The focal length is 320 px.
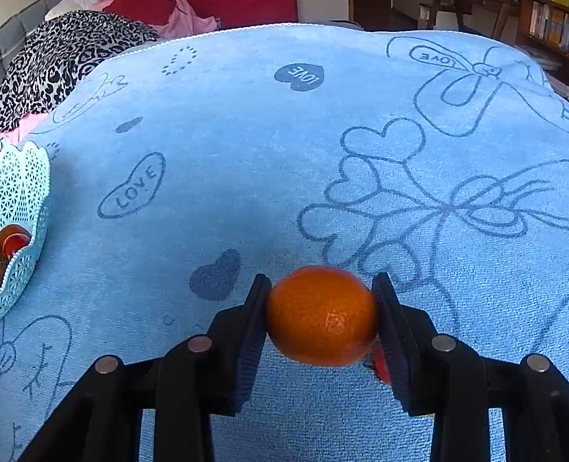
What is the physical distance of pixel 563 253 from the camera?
160 mm

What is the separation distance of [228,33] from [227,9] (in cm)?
301.5

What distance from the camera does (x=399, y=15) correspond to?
3.826 meters

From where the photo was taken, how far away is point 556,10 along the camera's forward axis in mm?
966

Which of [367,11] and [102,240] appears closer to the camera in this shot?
[102,240]

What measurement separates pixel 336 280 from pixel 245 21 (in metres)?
3.484

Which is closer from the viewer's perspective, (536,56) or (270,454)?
(270,454)

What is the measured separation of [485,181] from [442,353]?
0.197 metres

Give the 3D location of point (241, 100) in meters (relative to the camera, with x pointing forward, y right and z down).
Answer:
(0.332, -0.050, -0.141)

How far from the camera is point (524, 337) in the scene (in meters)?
0.134

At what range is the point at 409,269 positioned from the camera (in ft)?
0.579

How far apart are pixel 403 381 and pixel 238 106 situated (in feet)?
1.029

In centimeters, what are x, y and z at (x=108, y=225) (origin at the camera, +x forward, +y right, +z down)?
(23.3, -14.2, -0.1)

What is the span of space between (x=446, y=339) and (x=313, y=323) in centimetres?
3.9

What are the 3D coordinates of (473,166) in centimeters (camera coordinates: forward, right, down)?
(22.5, 15.1, -5.0)

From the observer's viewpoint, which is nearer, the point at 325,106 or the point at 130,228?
the point at 130,228

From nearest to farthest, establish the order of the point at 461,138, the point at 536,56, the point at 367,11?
the point at 461,138, the point at 536,56, the point at 367,11

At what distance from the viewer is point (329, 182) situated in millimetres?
233

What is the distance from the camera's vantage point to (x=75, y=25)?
1.061 meters

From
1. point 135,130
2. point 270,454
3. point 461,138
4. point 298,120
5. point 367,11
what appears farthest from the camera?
point 367,11

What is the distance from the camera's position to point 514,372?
6.2 centimetres

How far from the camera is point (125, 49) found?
106.0 cm

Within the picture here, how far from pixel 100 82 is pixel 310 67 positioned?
13.66 inches
